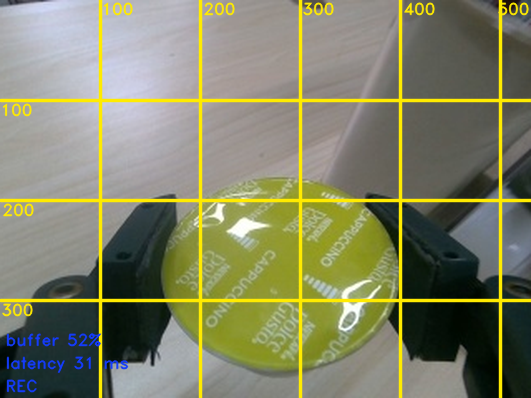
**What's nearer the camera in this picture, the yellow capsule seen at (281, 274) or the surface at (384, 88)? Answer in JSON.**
{"answer": "yellow capsule seen at (281, 274)"}

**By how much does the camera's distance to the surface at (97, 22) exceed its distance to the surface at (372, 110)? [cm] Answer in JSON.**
{"answer_cm": 15.0}

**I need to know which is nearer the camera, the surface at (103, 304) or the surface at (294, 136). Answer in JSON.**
{"answer": "surface at (103, 304)"}

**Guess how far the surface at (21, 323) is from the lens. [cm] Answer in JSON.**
{"answer_cm": 15.3}

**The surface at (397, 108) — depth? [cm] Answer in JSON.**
{"answer_cm": 16.0}

